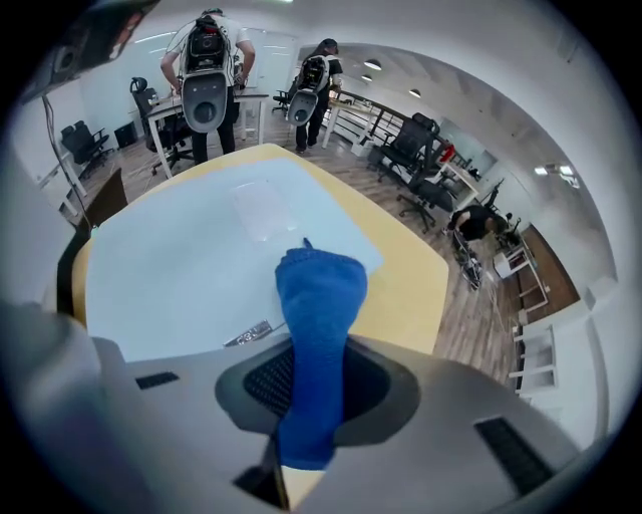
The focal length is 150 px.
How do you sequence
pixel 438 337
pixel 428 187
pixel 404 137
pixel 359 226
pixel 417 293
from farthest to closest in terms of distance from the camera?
pixel 404 137, pixel 428 187, pixel 438 337, pixel 359 226, pixel 417 293

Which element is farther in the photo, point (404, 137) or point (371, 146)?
point (371, 146)

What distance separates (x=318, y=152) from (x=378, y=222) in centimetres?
242.3

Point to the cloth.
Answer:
(319, 301)

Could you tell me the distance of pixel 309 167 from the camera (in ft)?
1.17

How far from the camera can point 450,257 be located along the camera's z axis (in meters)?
1.65

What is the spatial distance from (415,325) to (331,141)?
3361mm

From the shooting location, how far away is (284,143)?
205.1 cm

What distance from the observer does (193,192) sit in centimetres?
22.7

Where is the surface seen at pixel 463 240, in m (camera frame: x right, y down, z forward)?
(2.052, -0.253, 1.737)

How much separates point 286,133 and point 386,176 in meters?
2.02

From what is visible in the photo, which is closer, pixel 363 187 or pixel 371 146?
pixel 363 187

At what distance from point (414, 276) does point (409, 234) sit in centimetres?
11.3

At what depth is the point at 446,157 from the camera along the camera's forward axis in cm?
196.0

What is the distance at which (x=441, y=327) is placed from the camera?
42.98 inches

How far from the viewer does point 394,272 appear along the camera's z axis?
243mm

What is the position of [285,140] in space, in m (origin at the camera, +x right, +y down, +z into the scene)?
(-0.653, -1.992, 2.137)

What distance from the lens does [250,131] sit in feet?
6.59
